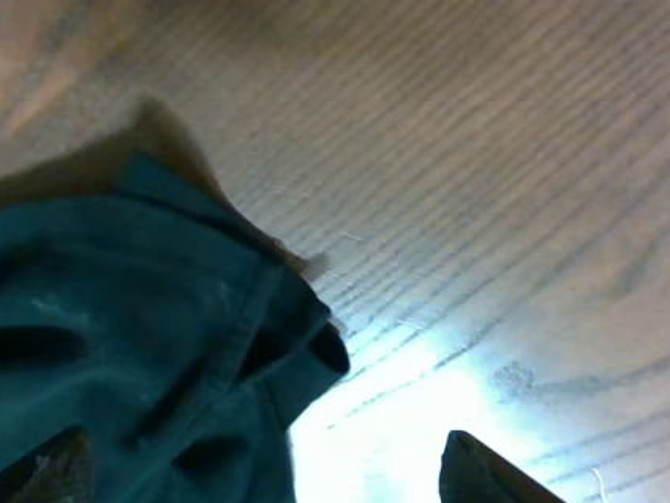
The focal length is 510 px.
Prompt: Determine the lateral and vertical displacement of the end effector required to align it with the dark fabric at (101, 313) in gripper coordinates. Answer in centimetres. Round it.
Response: left: 6 cm, then down: 2 cm

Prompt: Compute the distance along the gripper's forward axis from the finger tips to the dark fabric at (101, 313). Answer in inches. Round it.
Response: 4 in

